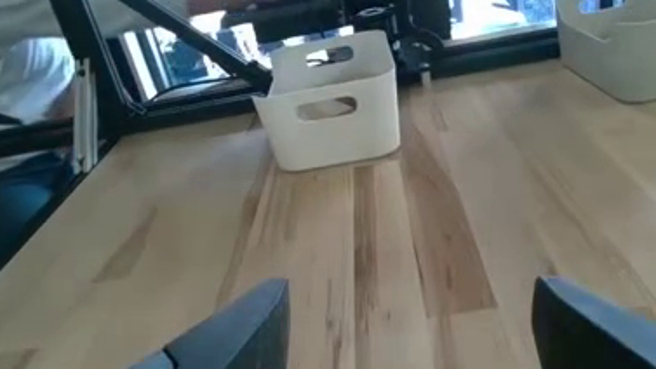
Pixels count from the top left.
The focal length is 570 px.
**Question:** Between the point at (115,127) and the point at (20,67), which is at greater depth?
**Answer:** point at (20,67)

**Question:** Between the point at (315,159) and the point at (653,328), which is at greater depth?
**Answer:** point at (315,159)

**Question:** Between the point at (207,352) and the point at (117,202), which is at greater depth?
**Answer:** point at (117,202)

**Question:** Estimate how far from the lens the point at (60,221) is. Report lengths in inches. Just the number.
**Answer:** 22.7

**Question:** Roughly how far is the point at (20,67) from the point at (117,202) in the actual scene? Report lengths in inches. Just the number.
**Answer:** 18.3

